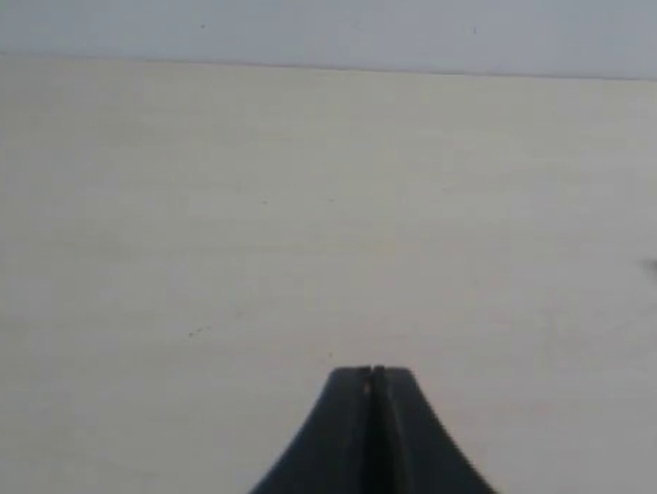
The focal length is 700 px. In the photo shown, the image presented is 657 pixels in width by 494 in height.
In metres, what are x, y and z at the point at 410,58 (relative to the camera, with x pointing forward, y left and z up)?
(0.667, -0.079, 0.180)

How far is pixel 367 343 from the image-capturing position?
37.5 centimetres

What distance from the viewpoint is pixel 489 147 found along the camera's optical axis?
0.562 meters

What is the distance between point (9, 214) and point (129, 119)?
0.459 ft

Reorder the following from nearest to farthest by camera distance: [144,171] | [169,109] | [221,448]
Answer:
1. [221,448]
2. [144,171]
3. [169,109]

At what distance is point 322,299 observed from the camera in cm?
40.1

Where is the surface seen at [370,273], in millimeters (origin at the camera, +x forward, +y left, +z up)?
(422, -25, -16)

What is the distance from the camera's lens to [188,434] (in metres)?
0.324

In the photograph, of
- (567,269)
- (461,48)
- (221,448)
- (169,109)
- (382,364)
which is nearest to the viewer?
(221,448)

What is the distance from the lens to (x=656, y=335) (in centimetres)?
39.4

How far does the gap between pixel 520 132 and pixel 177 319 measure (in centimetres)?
34.4

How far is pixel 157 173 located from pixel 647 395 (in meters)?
0.340

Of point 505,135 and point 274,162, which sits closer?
point 274,162

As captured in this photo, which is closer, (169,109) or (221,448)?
(221,448)

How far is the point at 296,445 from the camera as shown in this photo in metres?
0.090

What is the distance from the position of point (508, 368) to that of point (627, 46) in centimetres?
45.2

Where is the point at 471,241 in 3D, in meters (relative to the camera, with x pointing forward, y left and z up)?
(0.456, -0.093, 0.003)

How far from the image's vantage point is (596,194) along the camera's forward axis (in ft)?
1.687

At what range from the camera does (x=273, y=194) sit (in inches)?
19.11

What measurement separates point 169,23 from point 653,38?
459 millimetres

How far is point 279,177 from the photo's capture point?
50.2cm

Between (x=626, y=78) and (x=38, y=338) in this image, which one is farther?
(x=626, y=78)

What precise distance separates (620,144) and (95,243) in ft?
1.378
